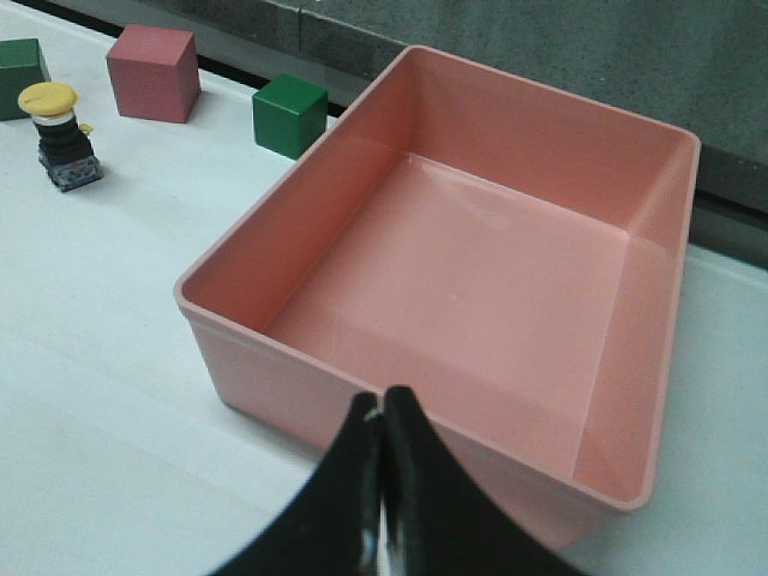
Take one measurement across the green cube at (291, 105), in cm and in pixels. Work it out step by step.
True size ≈ 6.6 cm
Edges: (275, 150), (301, 79)
Size in pixels = sqrt((301 - 275)^2 + (150 - 79)^2) = 76 px
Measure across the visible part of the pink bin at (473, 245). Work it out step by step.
True size ≈ 23.5 cm
Edges: (273, 189), (668, 360)
Size in pixels = sqrt((668 - 273)^2 + (360 - 189)^2) = 430 px
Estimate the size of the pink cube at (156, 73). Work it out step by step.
True size ≈ 8.0 cm
Edges: (108, 67), (198, 79)
Size in pixels = sqrt((198 - 108)^2 + (79 - 67)^2) = 91 px
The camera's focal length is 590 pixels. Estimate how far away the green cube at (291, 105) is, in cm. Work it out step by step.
Distance from the camera = focal length * true size / size in pixels = 590 * 6.6 / 76 = 51.2 cm
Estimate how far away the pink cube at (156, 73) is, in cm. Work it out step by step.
Distance from the camera = focal length * true size / size in pixels = 590 * 8.0 / 91 = 51.9 cm
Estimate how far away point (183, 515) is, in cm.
31.9
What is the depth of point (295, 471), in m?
0.343
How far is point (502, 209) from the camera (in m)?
0.516
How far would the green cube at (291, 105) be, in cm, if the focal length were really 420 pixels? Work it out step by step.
Distance from the camera = focal length * true size / size in pixels = 420 * 6.6 / 76 = 36.5 cm
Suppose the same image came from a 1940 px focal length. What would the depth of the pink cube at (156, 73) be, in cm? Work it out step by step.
Distance from the camera = focal length * true size / size in pixels = 1940 * 8.0 / 91 = 170.5 cm
